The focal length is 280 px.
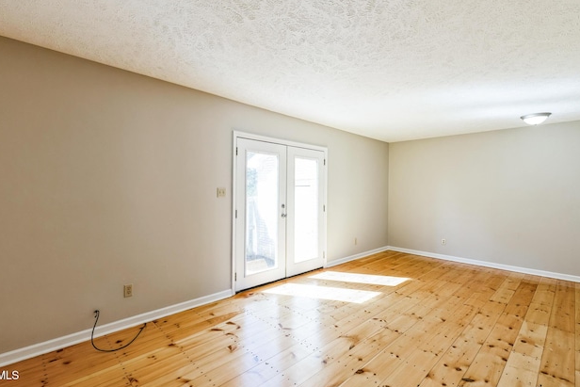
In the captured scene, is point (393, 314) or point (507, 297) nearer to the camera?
point (393, 314)

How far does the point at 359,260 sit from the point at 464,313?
237cm

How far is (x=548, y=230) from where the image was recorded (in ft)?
14.9

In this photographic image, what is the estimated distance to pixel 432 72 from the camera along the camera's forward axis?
106 inches

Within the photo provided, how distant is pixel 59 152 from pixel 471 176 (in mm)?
6174

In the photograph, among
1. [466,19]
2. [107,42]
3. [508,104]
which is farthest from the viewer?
[508,104]

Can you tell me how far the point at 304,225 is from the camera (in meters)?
4.53

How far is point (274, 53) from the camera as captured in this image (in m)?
2.32

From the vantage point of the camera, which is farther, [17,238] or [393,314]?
[393,314]

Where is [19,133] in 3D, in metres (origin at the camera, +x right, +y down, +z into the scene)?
(-2.18, -0.48, 2.21)

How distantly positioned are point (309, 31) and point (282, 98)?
58.1 inches

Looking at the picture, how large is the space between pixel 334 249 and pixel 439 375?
3080 mm

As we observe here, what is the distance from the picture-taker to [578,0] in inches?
64.4

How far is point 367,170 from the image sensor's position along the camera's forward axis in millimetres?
5852

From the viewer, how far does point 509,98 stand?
334cm

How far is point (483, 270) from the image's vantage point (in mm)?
4853

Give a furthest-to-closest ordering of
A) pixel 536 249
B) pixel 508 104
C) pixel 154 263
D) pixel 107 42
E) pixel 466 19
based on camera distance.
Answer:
pixel 536 249, pixel 508 104, pixel 154 263, pixel 107 42, pixel 466 19

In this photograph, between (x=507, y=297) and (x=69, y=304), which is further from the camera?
(x=507, y=297)

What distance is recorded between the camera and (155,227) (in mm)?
2943

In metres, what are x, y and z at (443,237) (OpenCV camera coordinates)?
(3.11, 0.90, 5.66)

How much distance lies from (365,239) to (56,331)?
197 inches

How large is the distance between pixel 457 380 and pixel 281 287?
7.60 feet

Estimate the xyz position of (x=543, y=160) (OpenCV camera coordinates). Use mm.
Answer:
(4176, -541, 4573)
